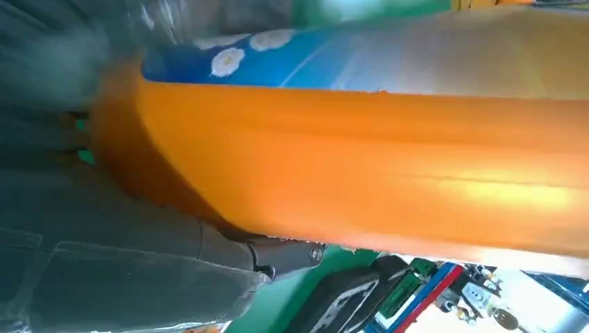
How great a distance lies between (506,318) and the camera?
330.0 centimetres

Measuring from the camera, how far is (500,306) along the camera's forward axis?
3346mm

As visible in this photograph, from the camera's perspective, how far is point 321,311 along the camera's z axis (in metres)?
0.576

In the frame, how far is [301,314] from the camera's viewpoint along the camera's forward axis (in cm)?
60.0

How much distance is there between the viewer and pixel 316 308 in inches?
22.83

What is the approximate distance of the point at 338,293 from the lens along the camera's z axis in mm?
578

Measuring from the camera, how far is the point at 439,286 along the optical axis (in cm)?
218.8

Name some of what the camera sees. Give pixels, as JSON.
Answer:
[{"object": "bottle", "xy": [383, 152]}]
